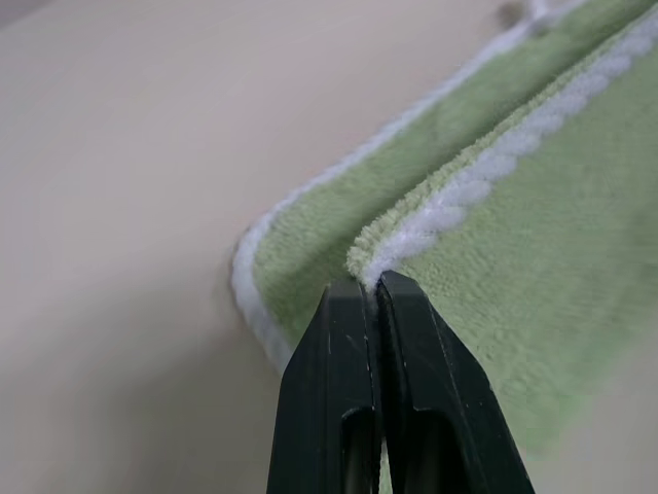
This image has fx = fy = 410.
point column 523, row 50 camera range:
0.197 m
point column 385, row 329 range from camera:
0.076 m
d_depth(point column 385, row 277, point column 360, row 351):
0.022 m
